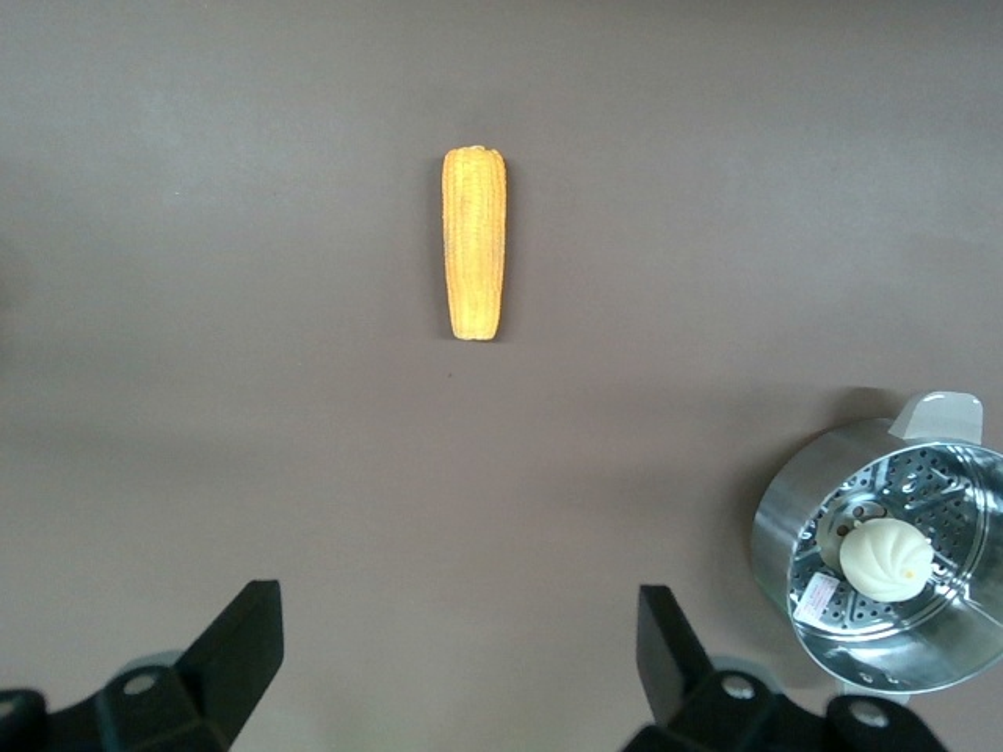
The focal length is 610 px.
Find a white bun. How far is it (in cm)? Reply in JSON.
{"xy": [886, 558], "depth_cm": 55.0}
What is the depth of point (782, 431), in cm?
57.0
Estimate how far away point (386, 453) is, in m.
0.562
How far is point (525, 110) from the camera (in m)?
0.503
